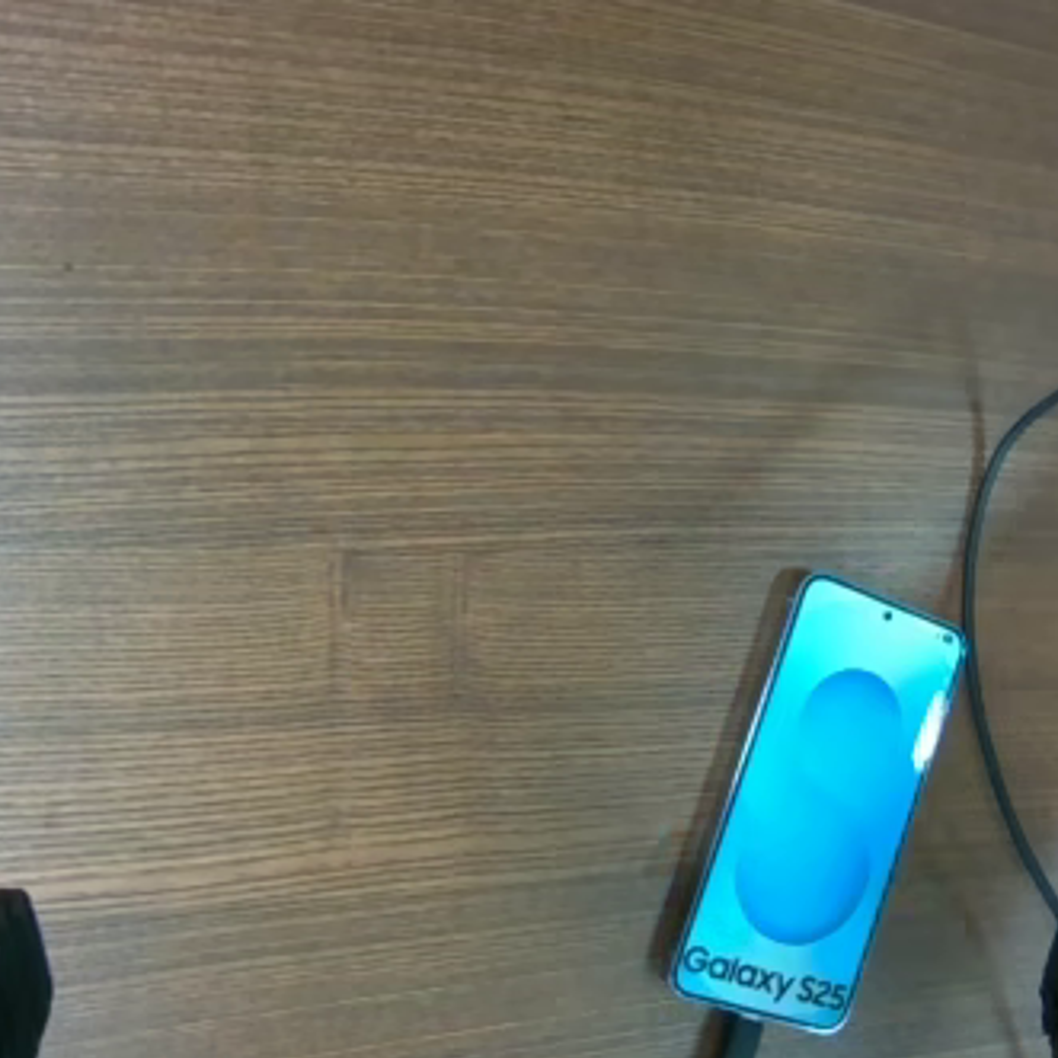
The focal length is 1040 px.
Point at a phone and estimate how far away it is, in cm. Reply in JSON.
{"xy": [858, 692], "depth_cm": 35.1}
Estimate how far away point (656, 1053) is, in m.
0.34
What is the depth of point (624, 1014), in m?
0.34
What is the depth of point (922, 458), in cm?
36.7
